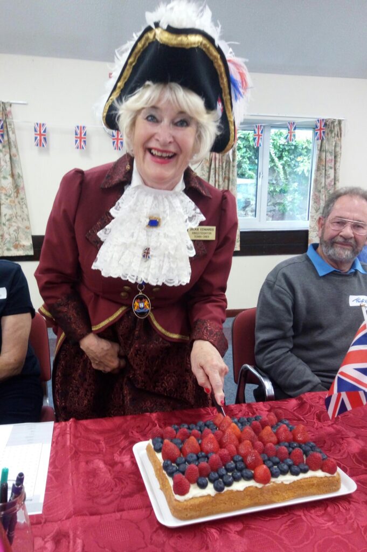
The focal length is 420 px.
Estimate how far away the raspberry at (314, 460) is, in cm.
104.7
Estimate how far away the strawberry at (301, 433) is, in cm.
114.4
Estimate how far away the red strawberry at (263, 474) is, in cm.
97.7
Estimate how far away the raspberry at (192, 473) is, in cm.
98.0
